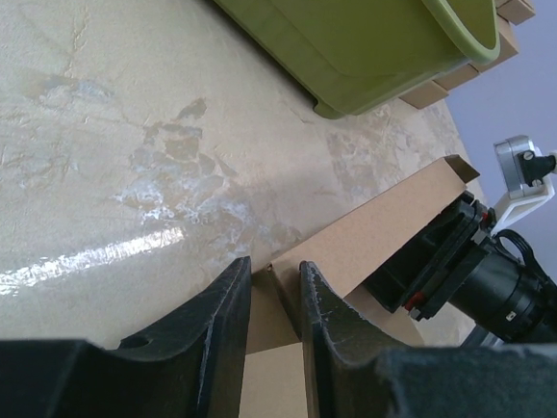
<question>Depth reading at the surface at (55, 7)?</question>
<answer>0.257 metres.</answer>
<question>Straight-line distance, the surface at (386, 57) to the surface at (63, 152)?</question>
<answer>0.257 metres.</answer>
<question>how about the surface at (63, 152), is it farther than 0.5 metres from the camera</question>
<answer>Nope.</answer>
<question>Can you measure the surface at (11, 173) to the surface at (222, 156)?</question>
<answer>0.143 metres.</answer>
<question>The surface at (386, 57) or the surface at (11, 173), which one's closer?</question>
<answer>The surface at (11, 173).</answer>
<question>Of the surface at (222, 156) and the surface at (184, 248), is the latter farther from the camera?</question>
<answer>Nope.</answer>
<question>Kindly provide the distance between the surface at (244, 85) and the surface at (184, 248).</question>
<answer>0.170 metres.</answer>
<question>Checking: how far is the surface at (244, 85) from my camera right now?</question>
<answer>0.351 metres.</answer>
